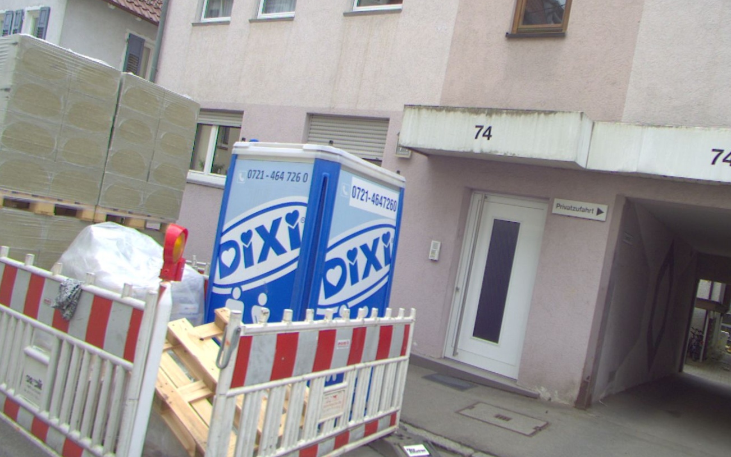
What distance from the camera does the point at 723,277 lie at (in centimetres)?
1242

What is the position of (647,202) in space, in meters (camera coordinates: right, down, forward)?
(3.15, -0.28, 5.87)

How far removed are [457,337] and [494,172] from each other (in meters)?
2.10

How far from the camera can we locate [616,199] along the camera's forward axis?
230 inches

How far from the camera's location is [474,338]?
22.6 feet

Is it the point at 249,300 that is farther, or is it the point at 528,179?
the point at 528,179

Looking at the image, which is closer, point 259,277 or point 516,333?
point 259,277

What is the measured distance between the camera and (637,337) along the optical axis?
25.8 ft

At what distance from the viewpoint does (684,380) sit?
11395 mm

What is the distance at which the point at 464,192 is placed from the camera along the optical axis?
701 cm

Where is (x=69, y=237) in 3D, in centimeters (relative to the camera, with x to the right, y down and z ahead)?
(-255, 8, 516)

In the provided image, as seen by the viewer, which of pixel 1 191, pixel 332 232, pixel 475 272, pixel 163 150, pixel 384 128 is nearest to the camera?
pixel 332 232

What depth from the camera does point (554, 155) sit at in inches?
221

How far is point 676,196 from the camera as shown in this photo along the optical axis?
5462 millimetres

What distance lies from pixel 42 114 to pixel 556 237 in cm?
511

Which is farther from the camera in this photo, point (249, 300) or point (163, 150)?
point (163, 150)

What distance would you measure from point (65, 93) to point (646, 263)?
7.32 m

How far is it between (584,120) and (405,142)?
2.19 meters

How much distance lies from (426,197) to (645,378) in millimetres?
5271

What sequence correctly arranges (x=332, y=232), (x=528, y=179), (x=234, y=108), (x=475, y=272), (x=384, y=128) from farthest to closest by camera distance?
(x=234, y=108)
(x=384, y=128)
(x=475, y=272)
(x=528, y=179)
(x=332, y=232)

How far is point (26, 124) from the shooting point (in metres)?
4.83

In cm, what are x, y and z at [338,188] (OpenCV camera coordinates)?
(-20, -29, 436)

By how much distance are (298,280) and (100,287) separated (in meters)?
1.29
